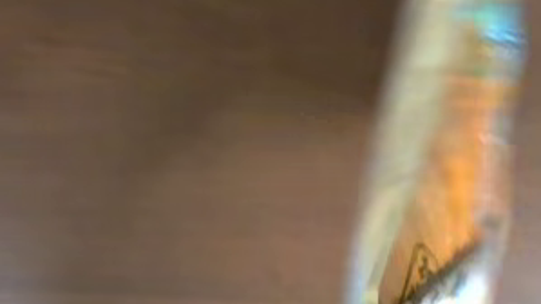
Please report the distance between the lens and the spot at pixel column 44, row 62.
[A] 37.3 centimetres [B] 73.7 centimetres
A
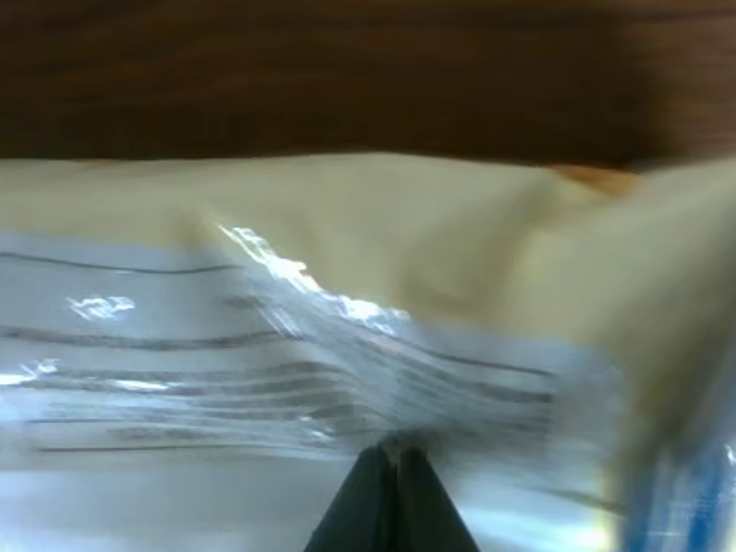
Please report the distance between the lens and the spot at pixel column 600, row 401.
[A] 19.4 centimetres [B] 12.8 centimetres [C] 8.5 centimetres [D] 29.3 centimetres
C
